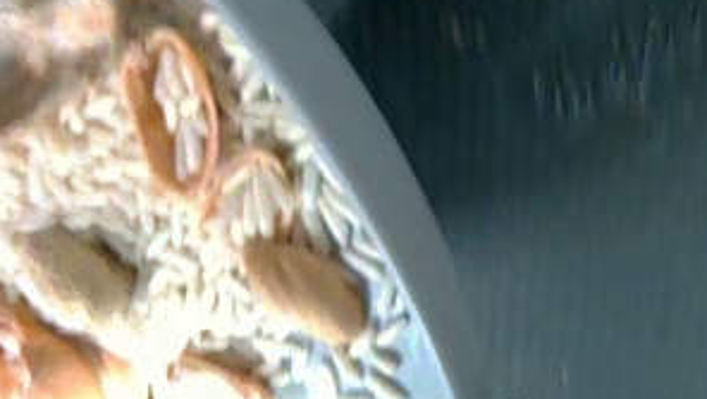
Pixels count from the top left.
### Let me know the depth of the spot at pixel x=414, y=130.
I'd say 0.19 metres.

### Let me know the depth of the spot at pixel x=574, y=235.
I'd say 0.19 metres.

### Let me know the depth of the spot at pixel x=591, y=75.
I'd say 0.17 metres.

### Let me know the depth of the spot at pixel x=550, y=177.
I'd say 0.19 metres.

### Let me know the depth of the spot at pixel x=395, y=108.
I'd say 0.19 metres.

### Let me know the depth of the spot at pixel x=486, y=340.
I'd say 0.21 metres.

